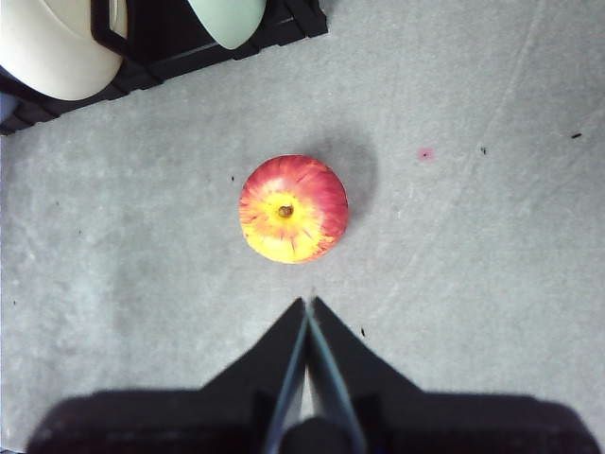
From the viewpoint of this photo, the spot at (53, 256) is 17.5in away.
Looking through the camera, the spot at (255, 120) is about 14.1in away.
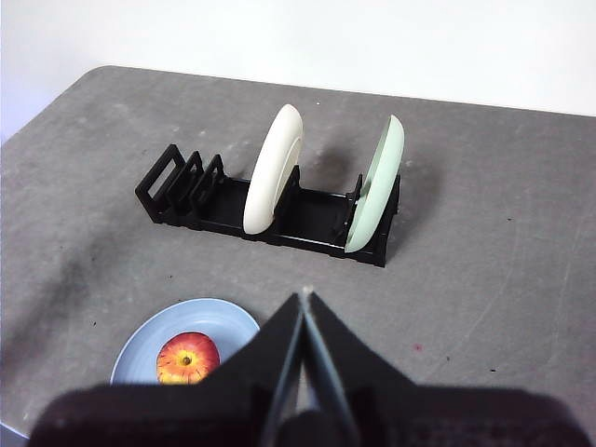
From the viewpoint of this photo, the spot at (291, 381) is 3.9in away.
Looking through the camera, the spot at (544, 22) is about 26.8in away.
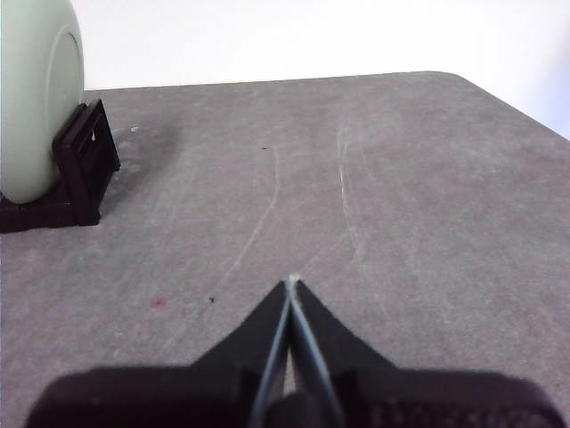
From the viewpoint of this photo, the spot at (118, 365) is 9.5in away.
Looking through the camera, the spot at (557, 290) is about 11.2in away.
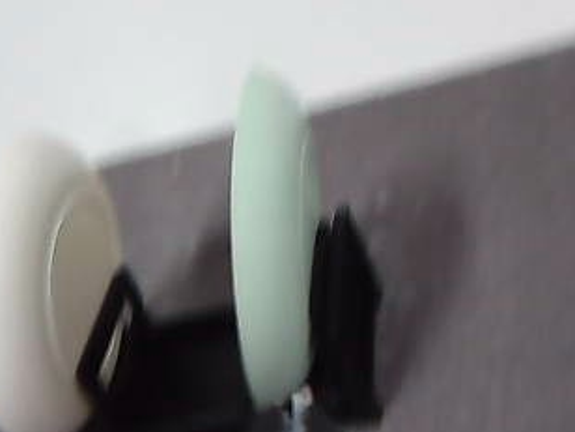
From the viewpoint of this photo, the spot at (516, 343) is 19.2in away.
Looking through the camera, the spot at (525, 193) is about 23.3in away.
